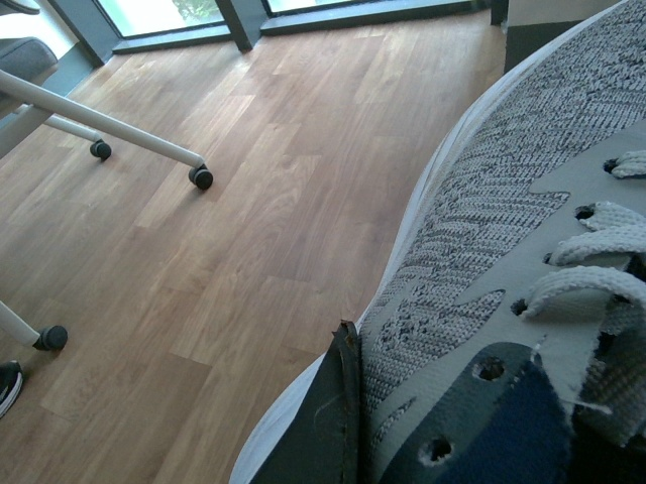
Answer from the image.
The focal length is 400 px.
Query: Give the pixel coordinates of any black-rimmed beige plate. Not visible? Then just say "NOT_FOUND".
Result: NOT_FOUND
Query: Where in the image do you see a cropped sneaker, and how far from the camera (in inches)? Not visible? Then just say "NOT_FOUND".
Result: (485, 202), 4 inches
